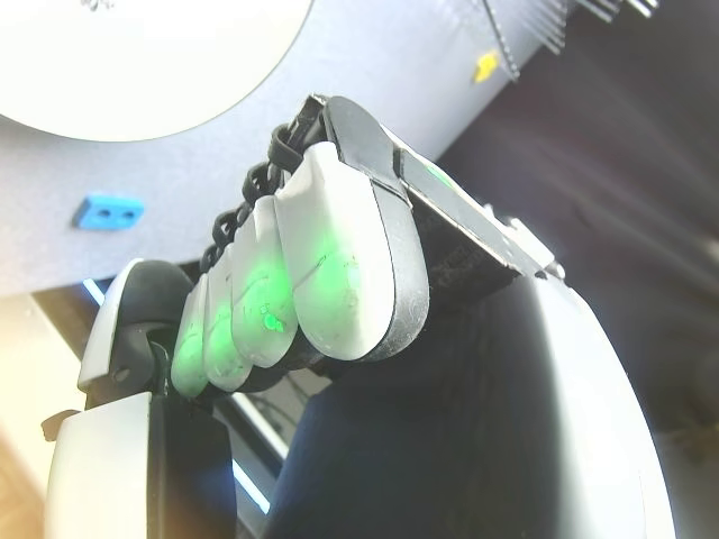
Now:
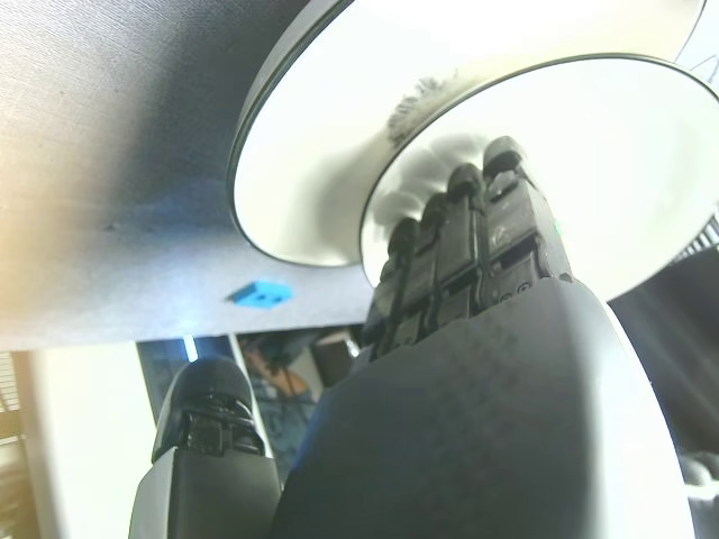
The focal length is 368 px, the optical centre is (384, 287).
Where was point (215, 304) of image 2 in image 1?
[64, 235]
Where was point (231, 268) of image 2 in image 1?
[44, 182]
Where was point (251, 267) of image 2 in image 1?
[66, 178]
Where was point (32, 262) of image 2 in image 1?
out of view
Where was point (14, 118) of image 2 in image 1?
out of view
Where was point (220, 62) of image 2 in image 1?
out of view
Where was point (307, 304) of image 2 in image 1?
[181, 225]
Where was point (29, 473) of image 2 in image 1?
[14, 487]
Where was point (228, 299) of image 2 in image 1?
[74, 225]
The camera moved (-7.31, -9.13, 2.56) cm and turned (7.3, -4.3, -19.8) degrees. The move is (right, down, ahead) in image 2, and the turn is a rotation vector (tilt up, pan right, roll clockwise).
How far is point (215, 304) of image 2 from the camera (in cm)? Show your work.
In image 1: (64, 235)
Lens distortion: small
Corrected for the turn = (64, 235) rotated by (-7.3, 4.3, 19.8) degrees = (142, 191)
Disparity in y = 191 - 304 = -113 px
Pixels from centre = 191 - 287 = -96 px
Depth = (focal length * move down - pixels from centre * move ahead) / disparity = (368 * (-9.13) - (-96) * 2.56) / (-113) = (-3359.84 - (-245.76)) / (-113) = -3114.08 / (-113) = 27.6 cm
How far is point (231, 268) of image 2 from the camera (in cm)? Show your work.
In image 1: (44, 182)
Lens distortion: small
Corrected for the turn = (44, 182) rotated by (-7.3, 4.3, 19.8) degrees = (146, 142)
Disparity in y = 142 - 268 = -126 px
Pixels from centre = 142 - 287 = -145 px
Depth = (focal length * move down - pixels from centre * move ahead) / disparity = (368 * (-9.13) - (-145) * 2.56) / (-126) = (-3359.84 - (-371.2)) / (-126) = -2988.64 / (-126) = 23.7 cm
